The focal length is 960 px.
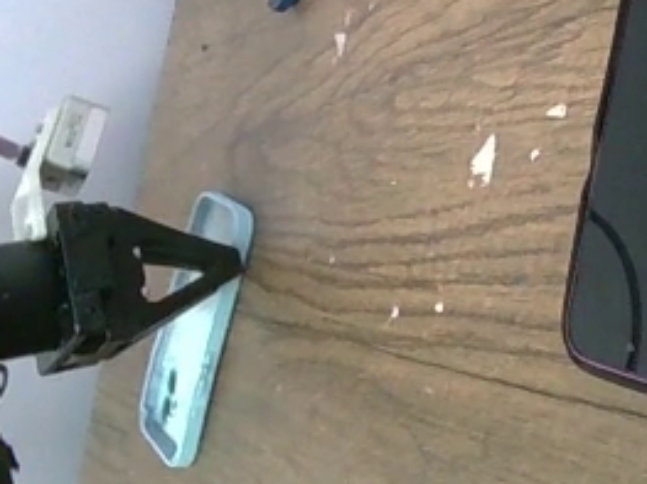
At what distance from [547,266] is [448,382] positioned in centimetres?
6.5

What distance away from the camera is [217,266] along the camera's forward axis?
0.535 metres

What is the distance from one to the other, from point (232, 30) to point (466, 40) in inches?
12.27

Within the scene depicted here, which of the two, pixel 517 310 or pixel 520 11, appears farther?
pixel 520 11

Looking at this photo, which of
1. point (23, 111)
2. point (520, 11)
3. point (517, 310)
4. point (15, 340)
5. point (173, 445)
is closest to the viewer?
point (517, 310)

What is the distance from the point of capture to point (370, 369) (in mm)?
406

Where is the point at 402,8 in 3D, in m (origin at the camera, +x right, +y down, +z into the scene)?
(0.036, -0.108, 0.434)

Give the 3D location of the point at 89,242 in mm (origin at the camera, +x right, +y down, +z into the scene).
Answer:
(-111, -1, 481)

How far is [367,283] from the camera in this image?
42.1 centimetres

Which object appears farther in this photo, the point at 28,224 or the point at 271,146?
the point at 271,146

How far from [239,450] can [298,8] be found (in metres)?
0.245

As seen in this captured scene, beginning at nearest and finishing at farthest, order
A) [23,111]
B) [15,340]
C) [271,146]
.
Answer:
[15,340], [271,146], [23,111]

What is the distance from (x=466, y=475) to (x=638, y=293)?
4.28 inches

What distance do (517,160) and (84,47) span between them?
1.953ft

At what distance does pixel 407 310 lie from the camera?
386mm

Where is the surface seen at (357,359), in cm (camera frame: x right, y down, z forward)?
(1.6, 4.9, 41.6)

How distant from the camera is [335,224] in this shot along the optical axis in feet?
1.506

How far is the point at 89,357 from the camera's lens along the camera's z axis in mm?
500

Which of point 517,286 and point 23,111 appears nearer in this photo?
point 517,286

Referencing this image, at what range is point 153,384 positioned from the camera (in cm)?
63.8

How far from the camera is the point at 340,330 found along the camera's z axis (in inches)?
17.14

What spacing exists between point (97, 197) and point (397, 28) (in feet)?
1.569

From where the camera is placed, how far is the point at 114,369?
29.83 inches
